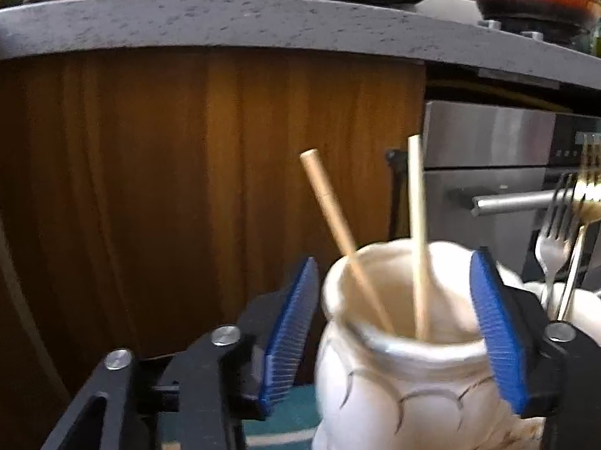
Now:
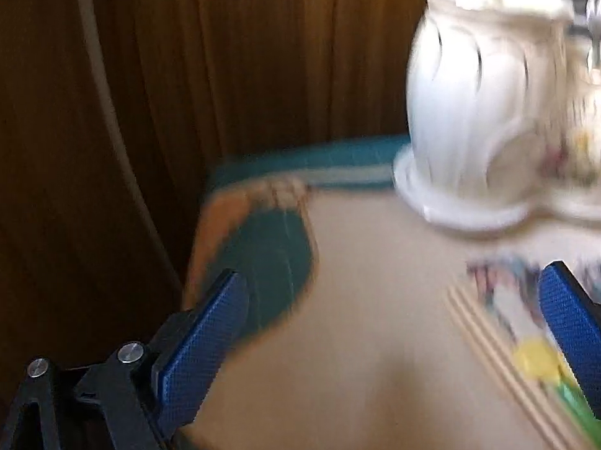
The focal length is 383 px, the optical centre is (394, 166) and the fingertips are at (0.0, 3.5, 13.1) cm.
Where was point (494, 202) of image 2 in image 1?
out of view
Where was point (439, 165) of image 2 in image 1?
out of view
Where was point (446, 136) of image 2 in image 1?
out of view
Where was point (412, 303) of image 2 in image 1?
out of view
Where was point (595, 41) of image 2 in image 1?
[548, 281]
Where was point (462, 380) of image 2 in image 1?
out of view
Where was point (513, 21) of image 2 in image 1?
[440, 367]
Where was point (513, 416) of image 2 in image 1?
out of view
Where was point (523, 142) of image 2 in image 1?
out of view
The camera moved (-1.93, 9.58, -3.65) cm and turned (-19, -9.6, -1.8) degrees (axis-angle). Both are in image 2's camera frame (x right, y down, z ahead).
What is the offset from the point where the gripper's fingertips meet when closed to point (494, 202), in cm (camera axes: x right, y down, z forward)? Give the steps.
Match in image 1: out of view, so can't triangulate
Estimated depth ≈ 23.0 cm
Right of the camera ≈ 6.2 cm
Down from the camera ≈ 2.2 cm
Offset = (right, down, depth) − fingertips = (6.2, 2.2, 23.0) − (0.0, 3.5, 13.1) = (6.2, -1.3, 9.9) cm
Between the fingers? no
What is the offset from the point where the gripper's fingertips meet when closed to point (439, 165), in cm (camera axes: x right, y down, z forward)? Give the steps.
Match in image 1: out of view, so can't triangulate
Estimated depth ≈ 22.2 cm
Right of the camera = (x − centre x) × depth ÷ focal length = (439 − 394) × 22.2 ÷ 383 = 2.6 cm
Down from the camera = (y − centre y) × depth ÷ focal length = (165 − 166) × 22.2 ÷ 383 = -0.1 cm
Offset = (right, down, depth) − fingertips = (2.6, -0.1, 22.2) − (0.0, 3.5, 13.1) = (2.6, -3.6, 9.1) cm
Between the fingers? no
